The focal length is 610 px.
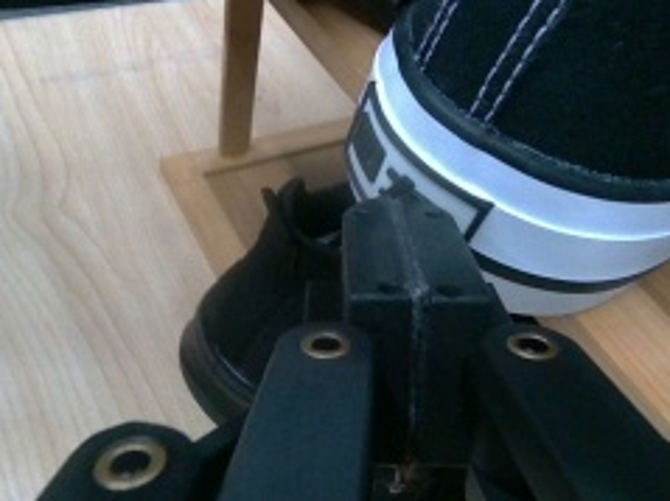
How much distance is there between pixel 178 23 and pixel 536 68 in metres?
0.43

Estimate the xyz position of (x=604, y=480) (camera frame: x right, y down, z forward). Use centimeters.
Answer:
(2.4, 2.0, 5.5)

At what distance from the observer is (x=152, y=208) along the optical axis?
0.36 meters

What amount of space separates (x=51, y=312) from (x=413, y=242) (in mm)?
262

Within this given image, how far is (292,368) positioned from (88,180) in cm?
33.3

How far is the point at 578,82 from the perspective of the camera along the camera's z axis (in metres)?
0.12

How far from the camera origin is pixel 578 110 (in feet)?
0.41

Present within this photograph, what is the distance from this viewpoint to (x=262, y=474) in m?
0.06

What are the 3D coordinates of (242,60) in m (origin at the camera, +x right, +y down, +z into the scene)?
(-0.051, -0.105, 0.332)

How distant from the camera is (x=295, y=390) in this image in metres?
0.07

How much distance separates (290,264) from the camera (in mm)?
208

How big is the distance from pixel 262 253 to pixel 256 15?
15.8cm

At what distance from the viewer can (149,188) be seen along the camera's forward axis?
1.220 ft

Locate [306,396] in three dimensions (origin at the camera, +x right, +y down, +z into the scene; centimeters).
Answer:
(-0.3, 1.6, 6.7)

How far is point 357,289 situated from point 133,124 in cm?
36.0

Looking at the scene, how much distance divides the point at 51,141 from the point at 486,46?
13.01 inches

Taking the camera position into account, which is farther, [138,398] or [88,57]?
[88,57]

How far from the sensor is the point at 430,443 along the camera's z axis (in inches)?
3.33

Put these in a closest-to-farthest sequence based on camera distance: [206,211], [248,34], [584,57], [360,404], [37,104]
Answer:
[360,404] → [584,57] → [248,34] → [206,211] → [37,104]

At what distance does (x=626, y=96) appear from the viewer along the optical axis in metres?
0.12

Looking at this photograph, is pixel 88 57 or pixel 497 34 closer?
pixel 497 34

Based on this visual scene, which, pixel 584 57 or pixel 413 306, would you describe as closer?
pixel 413 306

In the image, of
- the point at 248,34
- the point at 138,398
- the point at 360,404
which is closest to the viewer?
the point at 360,404
